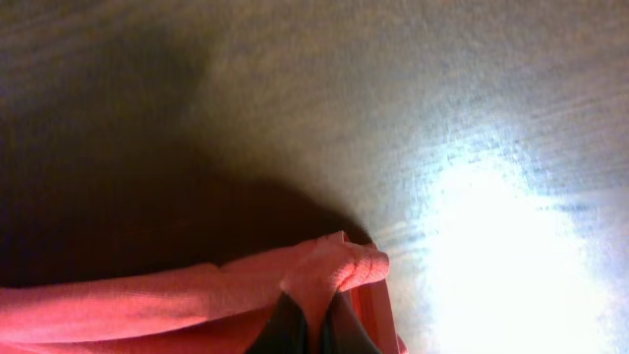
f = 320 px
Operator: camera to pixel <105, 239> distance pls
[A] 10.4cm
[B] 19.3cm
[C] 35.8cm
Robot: B
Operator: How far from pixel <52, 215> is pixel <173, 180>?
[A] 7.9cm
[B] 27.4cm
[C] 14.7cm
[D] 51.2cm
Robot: A
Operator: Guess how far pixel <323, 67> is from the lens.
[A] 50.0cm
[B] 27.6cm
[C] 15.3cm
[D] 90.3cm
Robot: C
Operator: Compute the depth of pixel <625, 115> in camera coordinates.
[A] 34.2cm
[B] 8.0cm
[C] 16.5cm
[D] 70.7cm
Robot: C
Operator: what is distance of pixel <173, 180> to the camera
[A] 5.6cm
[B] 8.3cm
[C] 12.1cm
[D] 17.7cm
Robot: D
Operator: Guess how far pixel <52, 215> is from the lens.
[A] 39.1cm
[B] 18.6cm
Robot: B
